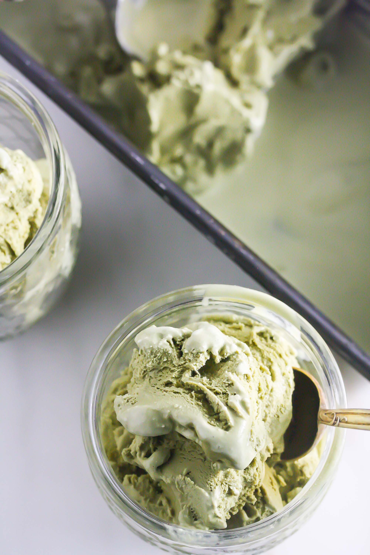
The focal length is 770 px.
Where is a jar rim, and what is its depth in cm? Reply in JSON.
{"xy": [101, 371], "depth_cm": 23.7}
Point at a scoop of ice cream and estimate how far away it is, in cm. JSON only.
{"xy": [199, 417], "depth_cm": 20.8}
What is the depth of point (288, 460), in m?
0.236
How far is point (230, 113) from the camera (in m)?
0.308
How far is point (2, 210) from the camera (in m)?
0.235
